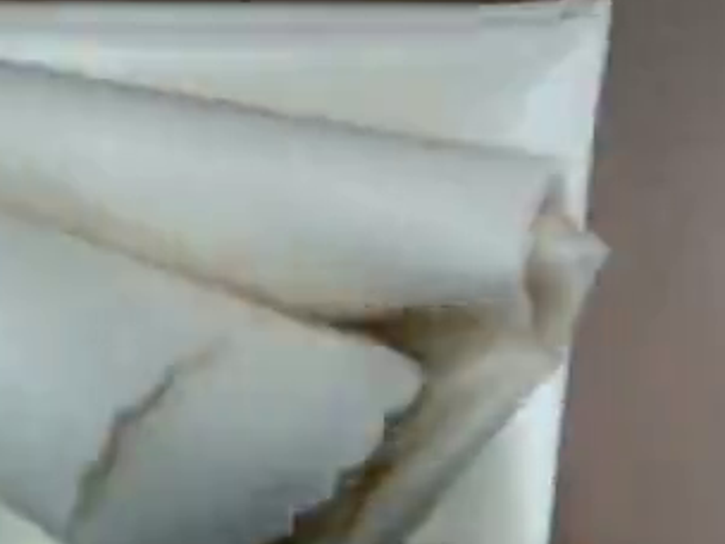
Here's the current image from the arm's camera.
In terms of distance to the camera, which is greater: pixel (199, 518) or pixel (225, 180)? Pixel (225, 180).
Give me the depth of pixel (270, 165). 148 millimeters.
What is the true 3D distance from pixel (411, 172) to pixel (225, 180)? 32 millimeters.
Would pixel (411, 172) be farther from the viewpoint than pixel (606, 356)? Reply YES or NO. NO.
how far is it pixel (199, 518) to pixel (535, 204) 81 millimeters.
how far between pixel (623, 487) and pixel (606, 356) 41 millimeters.
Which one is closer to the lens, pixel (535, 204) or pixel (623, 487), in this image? Pixel (535, 204).
